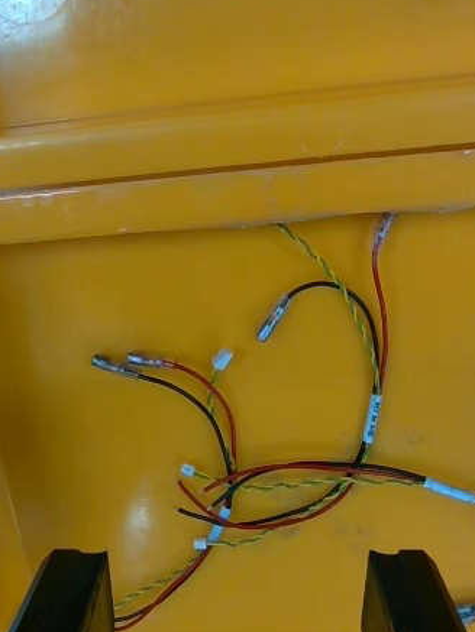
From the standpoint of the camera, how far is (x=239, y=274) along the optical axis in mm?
235

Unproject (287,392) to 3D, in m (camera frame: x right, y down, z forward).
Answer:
(0.022, 0.033, 0.251)

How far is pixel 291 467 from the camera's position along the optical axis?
26.3 cm

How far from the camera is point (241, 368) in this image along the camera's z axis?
0.817 ft

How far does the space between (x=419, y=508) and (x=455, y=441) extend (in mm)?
38

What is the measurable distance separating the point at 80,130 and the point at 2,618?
24.2 cm

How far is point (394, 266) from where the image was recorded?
8.98 inches

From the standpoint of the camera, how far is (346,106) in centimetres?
15.2

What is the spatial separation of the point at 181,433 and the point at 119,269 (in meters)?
0.08

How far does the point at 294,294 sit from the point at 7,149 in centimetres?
12.1

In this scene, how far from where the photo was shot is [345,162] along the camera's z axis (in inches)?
6.13

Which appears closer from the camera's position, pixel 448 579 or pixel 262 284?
pixel 262 284

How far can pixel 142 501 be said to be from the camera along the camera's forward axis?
278 millimetres

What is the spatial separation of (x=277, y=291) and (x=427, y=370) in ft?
0.24

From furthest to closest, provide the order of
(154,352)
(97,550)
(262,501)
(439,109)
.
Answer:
1. (97,550)
2. (262,501)
3. (154,352)
4. (439,109)

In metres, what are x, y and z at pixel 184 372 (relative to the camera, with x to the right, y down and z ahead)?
(-0.023, 0.024, 0.250)

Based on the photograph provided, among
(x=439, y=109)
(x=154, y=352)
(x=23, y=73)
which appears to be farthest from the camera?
(x=154, y=352)

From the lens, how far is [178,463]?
0.27 m

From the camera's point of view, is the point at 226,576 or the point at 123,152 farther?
the point at 226,576

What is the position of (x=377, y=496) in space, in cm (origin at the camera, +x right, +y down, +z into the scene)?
(6.4, 8.3, 26.5)

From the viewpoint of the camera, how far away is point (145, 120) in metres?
0.16

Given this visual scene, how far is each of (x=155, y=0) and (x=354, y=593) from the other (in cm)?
27.9

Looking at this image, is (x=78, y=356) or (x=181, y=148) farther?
(x=78, y=356)
